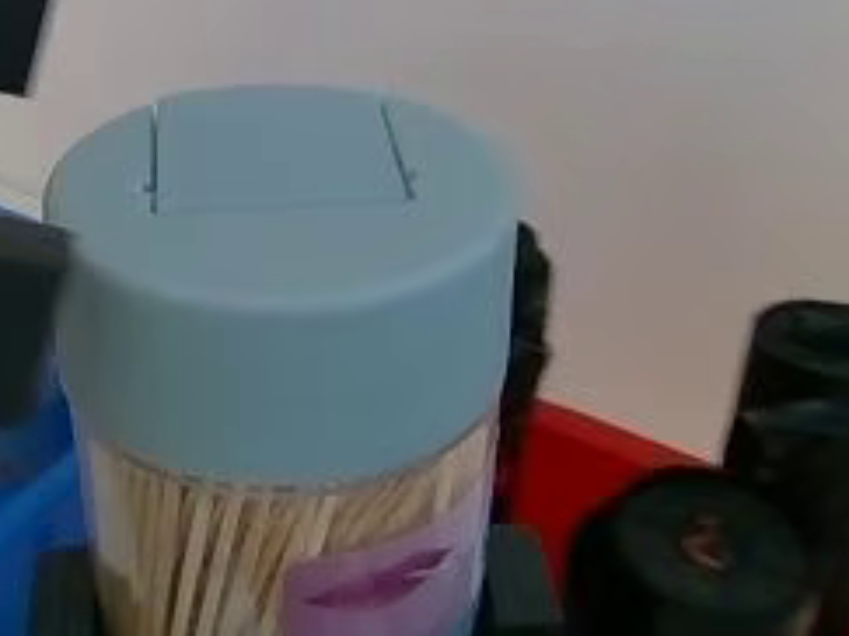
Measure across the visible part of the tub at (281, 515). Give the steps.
Real span: about 4.2 cm
Opposite edges: (82, 477), (494, 477)
Span in the image = 494 - 82 = 412 px
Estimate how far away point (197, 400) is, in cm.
12.4
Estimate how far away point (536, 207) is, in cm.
56.0
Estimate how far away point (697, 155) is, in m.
0.51
